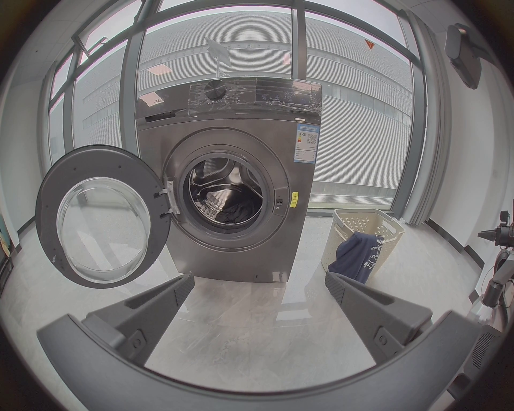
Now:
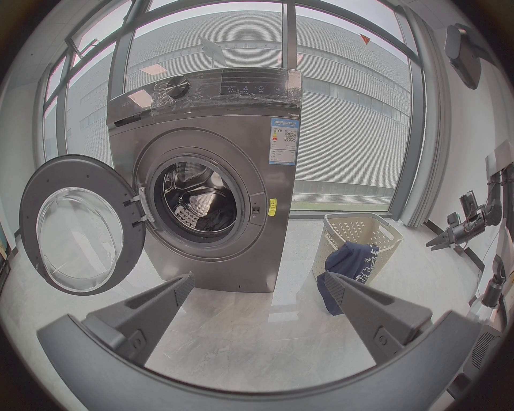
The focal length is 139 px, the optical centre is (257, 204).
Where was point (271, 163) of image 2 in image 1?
[296, 162]
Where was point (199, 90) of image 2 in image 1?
[236, 94]
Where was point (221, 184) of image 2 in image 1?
[238, 180]
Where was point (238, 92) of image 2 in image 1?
[270, 100]
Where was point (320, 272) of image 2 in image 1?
[330, 262]
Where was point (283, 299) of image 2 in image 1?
[296, 288]
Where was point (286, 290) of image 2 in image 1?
[298, 280]
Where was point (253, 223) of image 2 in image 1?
[275, 214]
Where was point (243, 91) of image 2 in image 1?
[275, 99]
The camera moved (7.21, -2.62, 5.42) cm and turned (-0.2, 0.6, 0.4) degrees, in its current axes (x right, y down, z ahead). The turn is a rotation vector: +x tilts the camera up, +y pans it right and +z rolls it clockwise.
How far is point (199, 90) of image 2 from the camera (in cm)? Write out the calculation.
In image 1: (236, 94)
Lens distortion: too large to triangulate
Depth by eye ≈ 25.0 cm
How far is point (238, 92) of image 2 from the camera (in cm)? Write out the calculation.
In image 1: (270, 100)
Lens distortion: too large to triangulate
Depth by eye ≈ 25.4 cm
